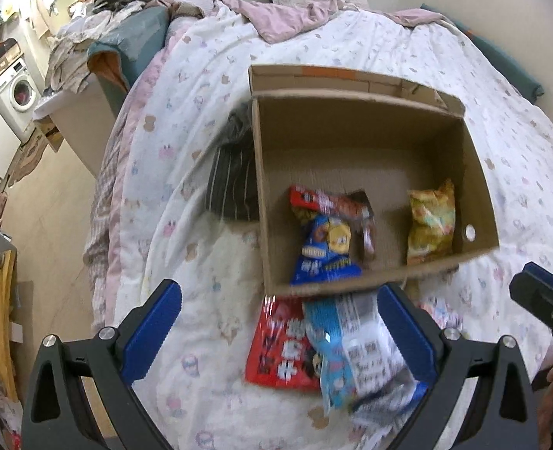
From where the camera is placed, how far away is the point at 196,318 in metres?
0.242

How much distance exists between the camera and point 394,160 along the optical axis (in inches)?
12.34

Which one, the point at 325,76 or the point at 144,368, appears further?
the point at 325,76

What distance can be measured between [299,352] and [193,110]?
0.371 meters

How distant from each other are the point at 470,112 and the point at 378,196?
422 mm

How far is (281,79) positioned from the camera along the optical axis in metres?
0.341

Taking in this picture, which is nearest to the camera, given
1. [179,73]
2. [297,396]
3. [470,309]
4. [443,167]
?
[297,396]

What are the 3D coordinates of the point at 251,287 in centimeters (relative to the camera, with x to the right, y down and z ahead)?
(-2.7, 6.9, 25.8)

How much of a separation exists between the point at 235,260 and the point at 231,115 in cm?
19.8

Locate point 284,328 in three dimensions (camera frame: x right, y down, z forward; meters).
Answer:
(0.008, 0.107, 0.232)

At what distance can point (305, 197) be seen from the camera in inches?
9.95

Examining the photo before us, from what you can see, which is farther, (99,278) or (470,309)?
(99,278)

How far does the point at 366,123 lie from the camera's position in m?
0.255

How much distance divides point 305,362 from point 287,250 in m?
0.126

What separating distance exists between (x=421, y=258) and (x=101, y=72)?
0.562 metres

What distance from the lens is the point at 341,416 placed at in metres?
0.172

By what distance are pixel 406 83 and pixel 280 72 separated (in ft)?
0.774

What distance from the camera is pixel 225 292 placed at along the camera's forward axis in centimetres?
25.5

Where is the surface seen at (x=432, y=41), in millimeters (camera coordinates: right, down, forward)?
(667, -769, 621)

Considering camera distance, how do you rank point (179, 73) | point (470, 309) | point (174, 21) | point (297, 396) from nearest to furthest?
1. point (297, 396)
2. point (470, 309)
3. point (179, 73)
4. point (174, 21)

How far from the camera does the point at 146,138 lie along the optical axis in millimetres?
288

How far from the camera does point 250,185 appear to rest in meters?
0.291

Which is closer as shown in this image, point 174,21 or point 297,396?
point 297,396
